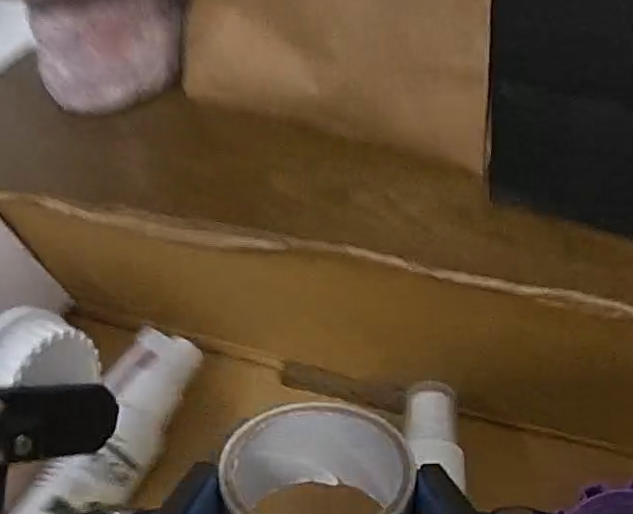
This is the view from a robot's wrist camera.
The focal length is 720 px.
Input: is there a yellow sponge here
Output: No.
Input: At what distance from the camera does the purple cap seen at (621, 508) appear?
Output: Around 0.195 m.
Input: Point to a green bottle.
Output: I don't see any green bottle in this image.
